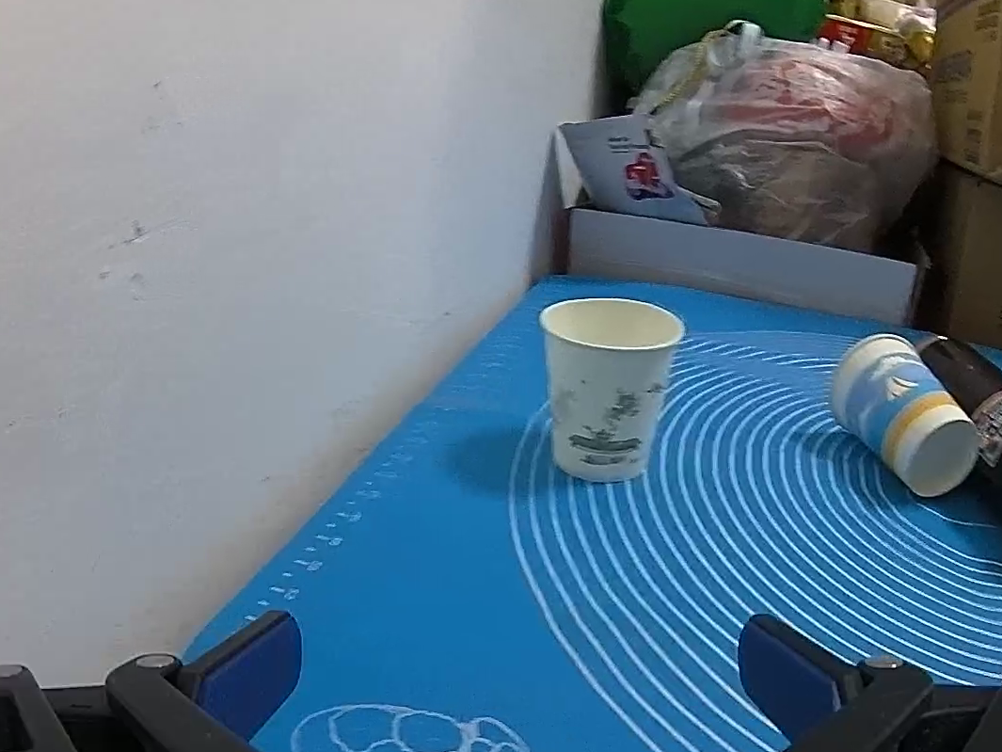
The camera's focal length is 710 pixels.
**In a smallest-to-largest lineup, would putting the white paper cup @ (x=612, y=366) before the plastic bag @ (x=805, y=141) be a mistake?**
no

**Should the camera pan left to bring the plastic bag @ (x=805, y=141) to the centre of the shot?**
no

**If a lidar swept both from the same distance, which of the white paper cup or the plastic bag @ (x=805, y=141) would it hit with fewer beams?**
the white paper cup

